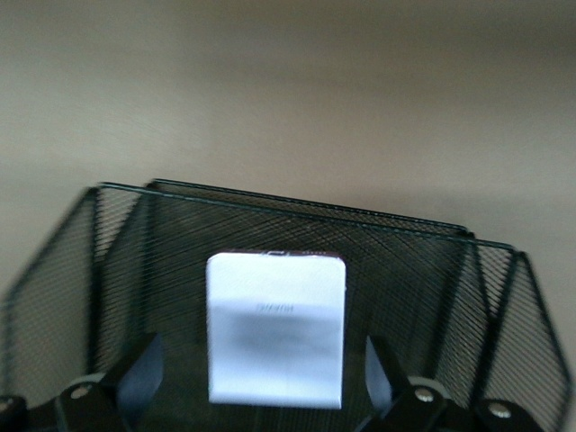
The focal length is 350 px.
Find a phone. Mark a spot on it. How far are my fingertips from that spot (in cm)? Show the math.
Where the fingertips would meet: at (267, 344), depth ≈ 16.4 cm
Phone: at (275, 324), depth ≈ 18.4 cm
Ahead = object depth - fingertip depth = 18.4 - 16.4 = 2.0 cm
Right of the fingertips ≈ 0.3 cm
Down from the fingertips ≈ -0.3 cm
Distance = √(ahead² + right² + down²) = √(2.0² + 0.3² + (-0.3)²) = 2.0 cm
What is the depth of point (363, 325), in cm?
27.1
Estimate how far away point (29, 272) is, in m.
0.154
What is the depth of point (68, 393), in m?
0.103
